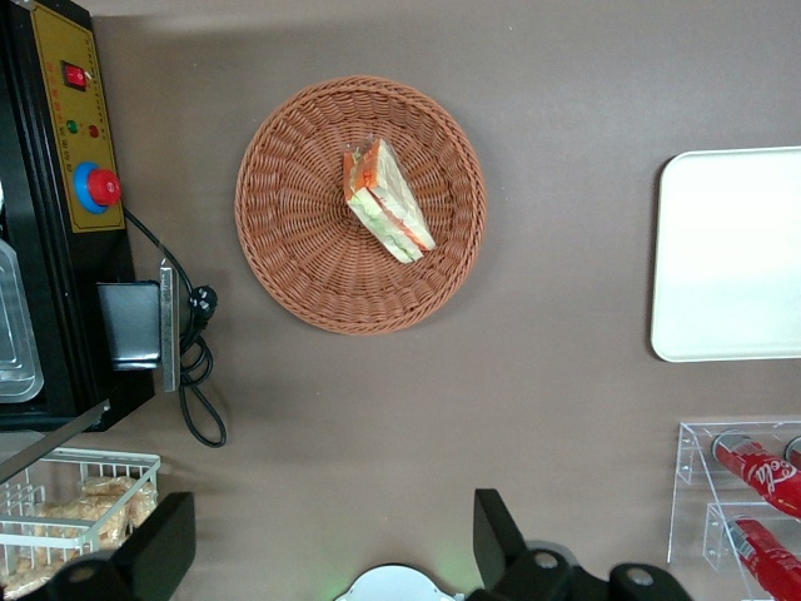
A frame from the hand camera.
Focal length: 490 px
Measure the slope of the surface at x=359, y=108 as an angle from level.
53°.
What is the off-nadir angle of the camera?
11°.
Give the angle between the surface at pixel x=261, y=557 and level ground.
0°.
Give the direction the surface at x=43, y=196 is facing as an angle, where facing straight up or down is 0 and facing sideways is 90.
42°.
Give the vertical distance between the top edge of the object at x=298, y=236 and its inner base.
41 millimeters.
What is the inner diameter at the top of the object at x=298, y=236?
273 millimeters.
